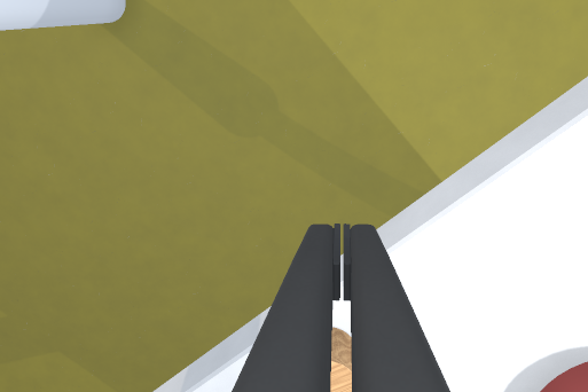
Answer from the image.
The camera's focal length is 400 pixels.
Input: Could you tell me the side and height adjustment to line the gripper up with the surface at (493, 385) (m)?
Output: 0.098 m to the right and 0.179 m down
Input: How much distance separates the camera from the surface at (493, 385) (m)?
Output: Around 0.253 m
